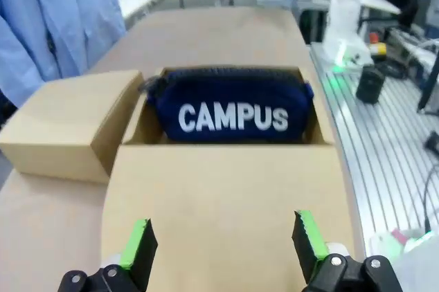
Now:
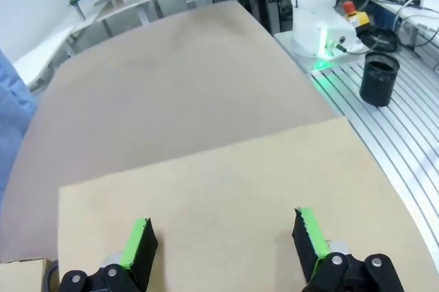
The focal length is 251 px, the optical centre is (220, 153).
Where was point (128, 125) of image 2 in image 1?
[195, 53]
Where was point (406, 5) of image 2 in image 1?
[419, 46]
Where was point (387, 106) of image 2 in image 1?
[372, 105]
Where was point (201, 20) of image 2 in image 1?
[260, 15]
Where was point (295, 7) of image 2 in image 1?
[328, 24]
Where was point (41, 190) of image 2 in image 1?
[125, 71]
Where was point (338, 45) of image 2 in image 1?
[352, 59]
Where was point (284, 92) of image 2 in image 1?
[292, 60]
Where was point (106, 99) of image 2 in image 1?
[183, 39]
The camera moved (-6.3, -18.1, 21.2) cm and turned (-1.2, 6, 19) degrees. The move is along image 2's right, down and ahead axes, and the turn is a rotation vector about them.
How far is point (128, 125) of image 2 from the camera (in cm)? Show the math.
Same point in image 1: (195, 53)
Lens distortion: too large to triangulate
Depth by eye ~ 37.8 cm
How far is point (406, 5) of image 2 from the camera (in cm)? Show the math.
Same point in image 1: (419, 46)
Lens distortion: too large to triangulate
Depth by eye ~ 53.8 cm
